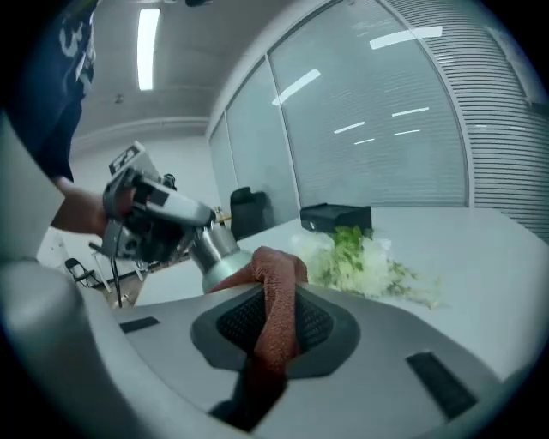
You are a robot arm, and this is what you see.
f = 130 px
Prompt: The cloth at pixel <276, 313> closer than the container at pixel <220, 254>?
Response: Yes

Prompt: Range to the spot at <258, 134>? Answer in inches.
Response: 48.3

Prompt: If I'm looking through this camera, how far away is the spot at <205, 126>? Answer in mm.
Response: 2356

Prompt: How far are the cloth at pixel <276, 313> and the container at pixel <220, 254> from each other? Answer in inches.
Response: 3.4

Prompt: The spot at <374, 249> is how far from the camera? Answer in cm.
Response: 16.6

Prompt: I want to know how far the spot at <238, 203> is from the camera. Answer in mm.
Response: 1471

